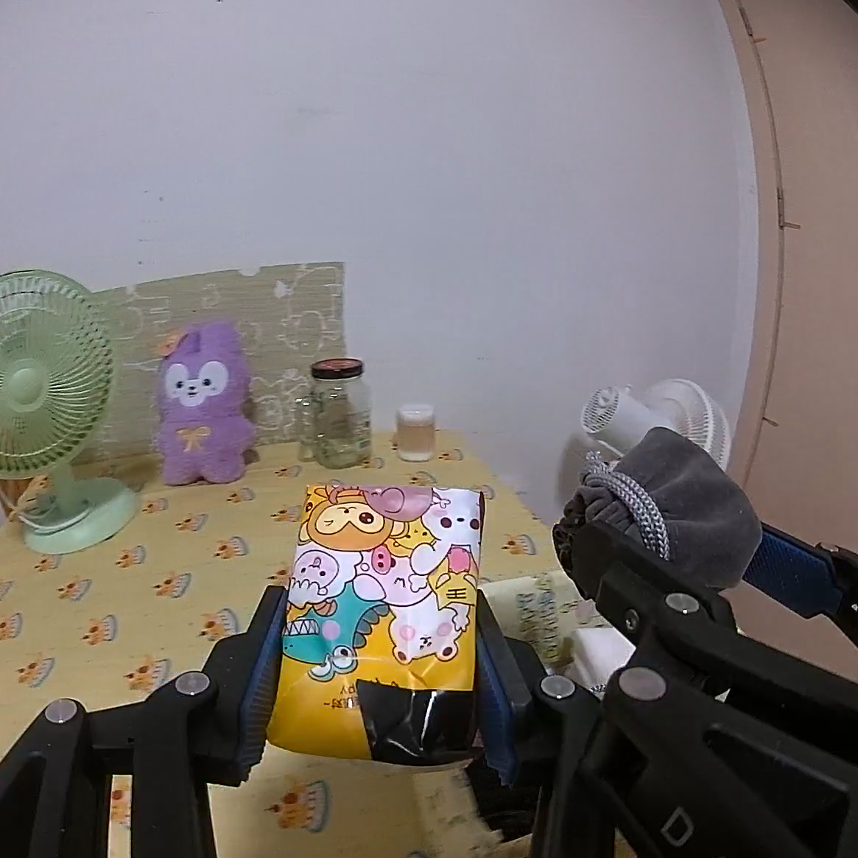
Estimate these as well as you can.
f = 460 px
To widen the gap between the cartoon-print tissue pack and the plush, which way in the picture should the cartoon-print tissue pack be slid, right or left?
A) left
B) right
Answer:
B
From the camera's view, which side of the green desk fan faces away from the cartoon-print tissue pack, left or right, so a sideways reach there won't hit the cartoon-print tissue pack?
A) right
B) left
Answer:
B
Claim one: the cartoon-print tissue pack is longer than the plush. Claim two: the cartoon-print tissue pack is shorter than the plush. Which one can be accepted, claim two or claim one?
A) claim one
B) claim two
Answer:
B
If we want the plush and the green desk fan less likely to touch, which way should the green desk fan be nudged sideways in the picture, left or right?
A) right
B) left
Answer:
B
Which of the cartoon-print tissue pack or the plush would a wiper moving downward from the image's top border reach sooner?
A) the cartoon-print tissue pack
B) the plush
Answer:
B
Which of the plush or the cartoon-print tissue pack would be the wrong answer to 'which is smaller in real life?'
A) the cartoon-print tissue pack
B) the plush
Answer:
B
